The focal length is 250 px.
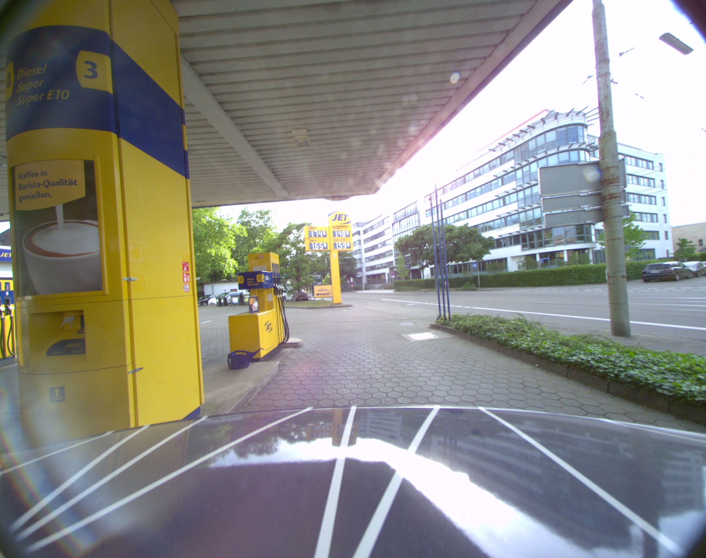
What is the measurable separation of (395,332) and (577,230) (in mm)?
5781

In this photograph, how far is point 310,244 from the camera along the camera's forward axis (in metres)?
20.3

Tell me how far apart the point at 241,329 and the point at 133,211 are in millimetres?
2879

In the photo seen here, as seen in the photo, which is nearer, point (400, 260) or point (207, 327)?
point (207, 327)

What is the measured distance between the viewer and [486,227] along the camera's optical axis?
44.0 m

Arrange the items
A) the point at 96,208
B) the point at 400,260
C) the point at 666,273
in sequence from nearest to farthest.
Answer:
1. the point at 96,208
2. the point at 666,273
3. the point at 400,260

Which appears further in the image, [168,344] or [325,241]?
[325,241]

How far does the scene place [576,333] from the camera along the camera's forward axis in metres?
7.23

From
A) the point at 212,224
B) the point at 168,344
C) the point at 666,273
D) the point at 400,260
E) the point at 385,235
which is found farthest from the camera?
the point at 385,235

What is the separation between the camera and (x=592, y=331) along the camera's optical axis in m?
7.72

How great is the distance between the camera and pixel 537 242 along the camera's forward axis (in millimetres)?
33488

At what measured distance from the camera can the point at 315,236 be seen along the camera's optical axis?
66.8ft

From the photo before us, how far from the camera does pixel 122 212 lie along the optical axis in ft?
6.65

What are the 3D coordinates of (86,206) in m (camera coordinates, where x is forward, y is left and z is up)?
(1.81, 1.96, 0.55)

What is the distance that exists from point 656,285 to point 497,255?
66.1 feet

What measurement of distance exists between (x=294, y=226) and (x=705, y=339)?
26469 millimetres

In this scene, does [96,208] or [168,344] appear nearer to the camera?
[96,208]

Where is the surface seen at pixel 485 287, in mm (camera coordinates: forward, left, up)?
(32185, -17053, -680)

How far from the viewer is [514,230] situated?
36.2 metres

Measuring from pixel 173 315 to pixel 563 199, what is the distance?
8.39 meters

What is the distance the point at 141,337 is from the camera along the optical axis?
212 cm

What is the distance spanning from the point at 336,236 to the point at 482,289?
1913 centimetres

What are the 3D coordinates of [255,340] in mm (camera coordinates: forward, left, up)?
(4584, 1827, -1092)
